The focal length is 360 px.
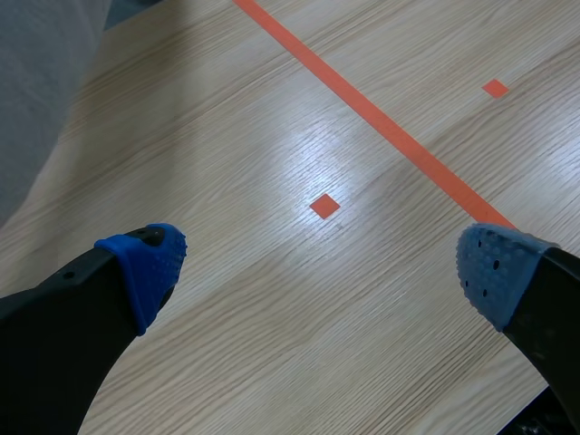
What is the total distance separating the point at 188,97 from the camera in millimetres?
395

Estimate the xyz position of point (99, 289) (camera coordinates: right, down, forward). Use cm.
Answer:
(-4.1, 1.4, 7.5)

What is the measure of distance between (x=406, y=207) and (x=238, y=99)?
0.696ft

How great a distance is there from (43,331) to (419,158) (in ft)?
1.061

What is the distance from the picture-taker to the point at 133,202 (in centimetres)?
34.7

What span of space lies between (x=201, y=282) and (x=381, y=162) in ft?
0.643

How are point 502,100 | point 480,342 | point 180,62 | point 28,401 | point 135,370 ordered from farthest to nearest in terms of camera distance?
point 180,62, point 502,100, point 135,370, point 480,342, point 28,401

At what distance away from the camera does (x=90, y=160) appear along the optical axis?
37.5 centimetres

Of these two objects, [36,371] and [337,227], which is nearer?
[36,371]

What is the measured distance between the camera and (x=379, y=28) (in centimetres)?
40.7

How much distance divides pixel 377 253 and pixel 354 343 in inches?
2.99

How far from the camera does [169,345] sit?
28.6 centimetres

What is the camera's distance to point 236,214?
0.328 m

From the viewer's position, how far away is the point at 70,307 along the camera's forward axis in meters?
0.068

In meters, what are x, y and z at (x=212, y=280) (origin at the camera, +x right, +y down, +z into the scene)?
(-0.069, 0.048, 0.305)

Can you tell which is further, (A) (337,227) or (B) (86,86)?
(B) (86,86)

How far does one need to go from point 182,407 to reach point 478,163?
32.3cm

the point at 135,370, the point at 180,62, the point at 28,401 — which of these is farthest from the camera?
the point at 180,62

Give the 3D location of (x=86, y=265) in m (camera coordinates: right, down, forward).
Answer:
(-0.045, 0.009, 0.077)

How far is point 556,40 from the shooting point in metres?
0.371

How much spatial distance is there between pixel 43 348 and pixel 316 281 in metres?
0.241

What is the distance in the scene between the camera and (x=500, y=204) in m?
0.304
